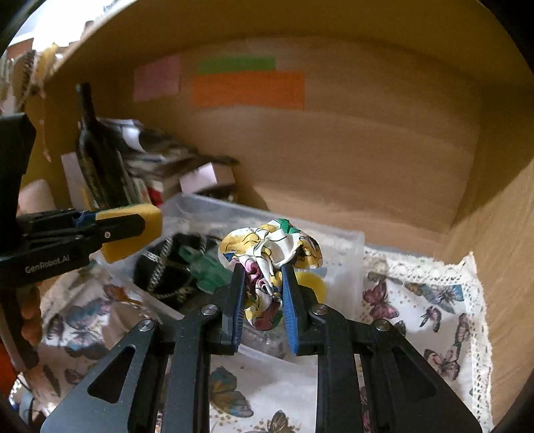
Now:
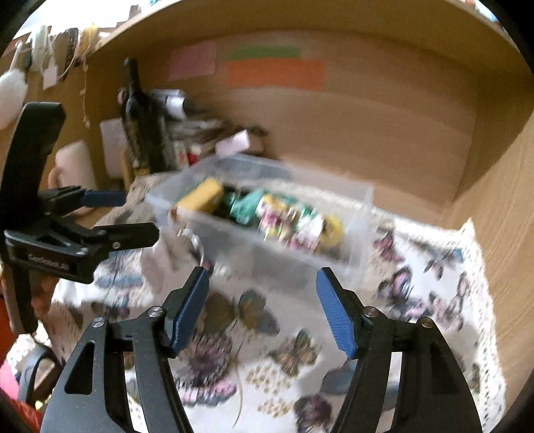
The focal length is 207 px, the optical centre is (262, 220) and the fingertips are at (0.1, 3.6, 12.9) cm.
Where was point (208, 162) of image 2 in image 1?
[173, 201]
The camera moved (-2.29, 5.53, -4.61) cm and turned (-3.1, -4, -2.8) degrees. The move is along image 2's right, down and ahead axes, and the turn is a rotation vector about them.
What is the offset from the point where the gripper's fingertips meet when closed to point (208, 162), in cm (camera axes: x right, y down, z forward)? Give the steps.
Same point in image 1: (173, 201)
Lens distortion: too large to triangulate
Estimated depth ≈ 32.2 cm
Right of the camera ≈ -8.8 cm
Down from the camera ≈ -9.6 cm
Offset = (right, down, depth) - fingertips = (-8.8, -9.6, 32.2) - (0.1, 3.6, 12.9) = (-8.9, -13.2, 19.3) cm
If I closed now, would that point be between the fingertips? no
